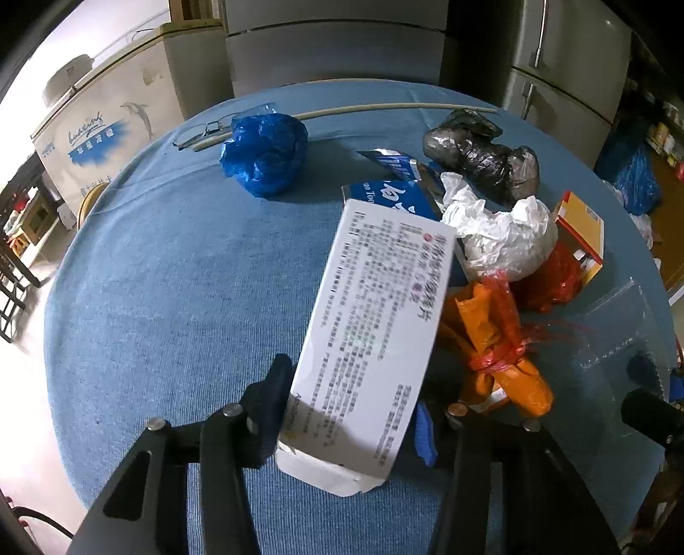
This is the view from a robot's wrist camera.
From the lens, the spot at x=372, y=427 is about 81 millimetres away.
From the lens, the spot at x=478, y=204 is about 93 millimetres away.
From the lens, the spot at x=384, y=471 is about 77 millimetres away.
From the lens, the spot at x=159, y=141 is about 310 millimetres away.
